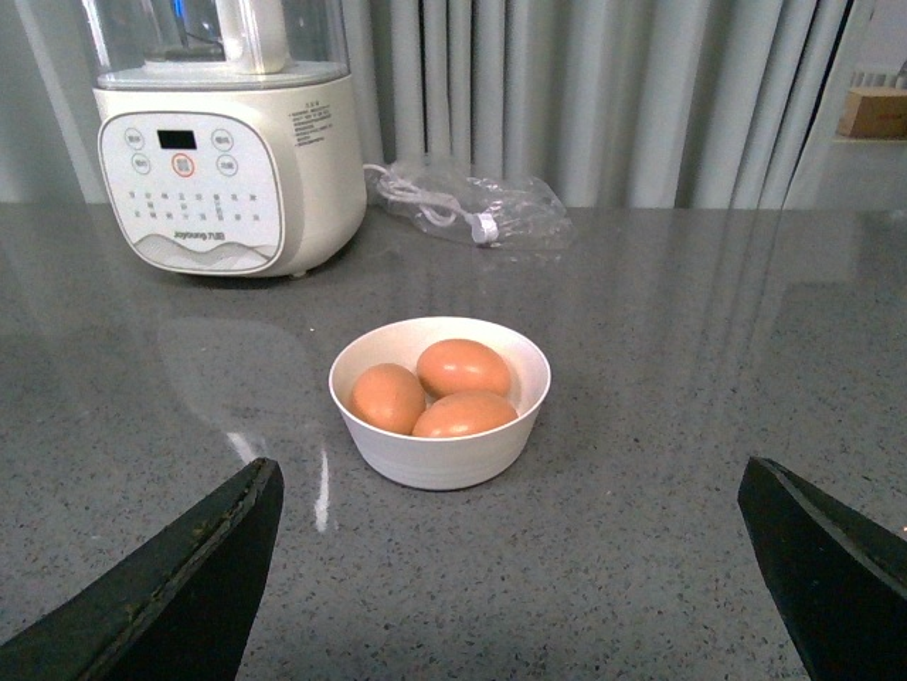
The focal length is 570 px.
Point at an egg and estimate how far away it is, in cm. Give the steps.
Location: (468, 412)
Edge pixels: (416, 423), (509, 404)
Size in the image = sqrt((509 - 416)^2 + (423 - 404)^2) = 95 px
Real size ≈ 4.9 cm
Distance from the camera = focal length * real size / size in the image = 570 * 4.9 / 95 = 29.4 cm
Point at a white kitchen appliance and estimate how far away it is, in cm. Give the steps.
Location: (228, 138)
Edge pixels: (100, 147), (355, 119)
Size in the image = sqrt((355 - 100)^2 + (147 - 119)^2) = 257 px
Real size ≈ 21.2 cm
Distance from the camera = focal length * real size / size in the image = 570 * 21.2 / 257 = 47.0 cm
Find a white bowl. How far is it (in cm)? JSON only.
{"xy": [414, 461], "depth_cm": 27.0}
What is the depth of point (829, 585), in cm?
7.9
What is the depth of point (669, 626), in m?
0.226
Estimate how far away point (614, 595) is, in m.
0.238
